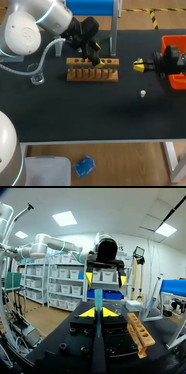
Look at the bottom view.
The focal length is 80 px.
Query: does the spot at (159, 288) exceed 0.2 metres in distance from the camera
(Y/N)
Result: Y.
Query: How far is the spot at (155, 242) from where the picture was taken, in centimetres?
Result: 219.3
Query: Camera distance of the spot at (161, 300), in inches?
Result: 14.6
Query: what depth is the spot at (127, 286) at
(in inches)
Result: 89.9
